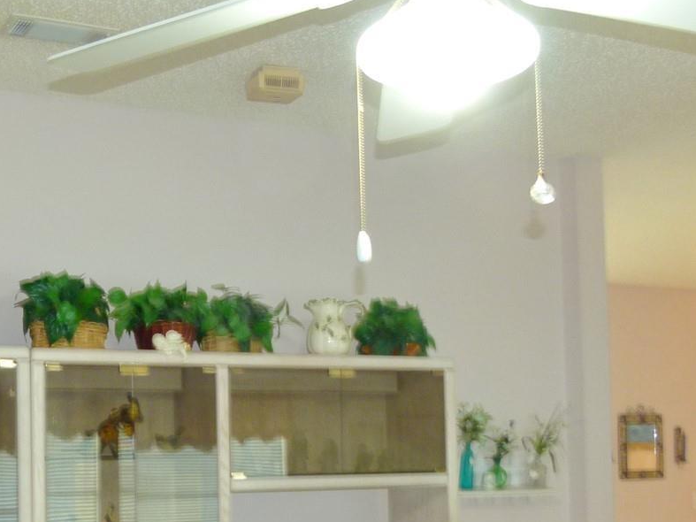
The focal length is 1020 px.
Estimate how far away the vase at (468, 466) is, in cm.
396.4
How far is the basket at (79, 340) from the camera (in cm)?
333.7
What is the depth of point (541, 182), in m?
1.415
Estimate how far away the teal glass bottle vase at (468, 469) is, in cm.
396.4
